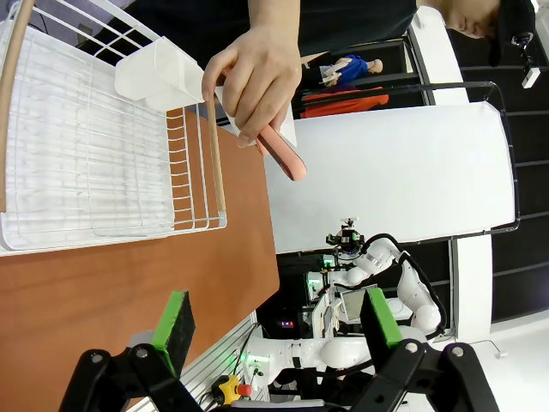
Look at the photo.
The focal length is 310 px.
the spot at (419, 124) depth value (m)	1.80
shallower of the spot at (292, 209) and the spot at (117, 308)	spot at (117, 308)
range to the spot at (278, 342) (m)	1.08
the spot at (83, 397) z-depth (m)	0.07
3D dist the spot at (336, 196) to the spot at (278, 342) (m)	1.08
